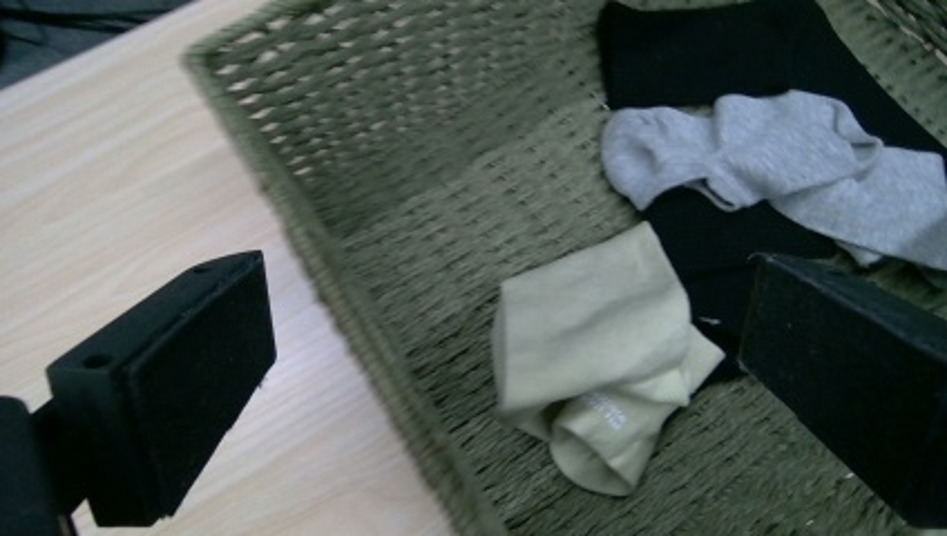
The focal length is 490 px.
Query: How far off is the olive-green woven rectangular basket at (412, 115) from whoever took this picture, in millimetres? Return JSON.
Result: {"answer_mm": 283}
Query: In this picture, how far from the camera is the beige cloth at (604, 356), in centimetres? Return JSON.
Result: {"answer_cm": 21}
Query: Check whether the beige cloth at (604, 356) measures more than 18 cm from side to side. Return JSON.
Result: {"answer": false}
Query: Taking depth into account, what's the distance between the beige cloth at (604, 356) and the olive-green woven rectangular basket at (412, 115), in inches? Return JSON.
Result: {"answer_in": 7}
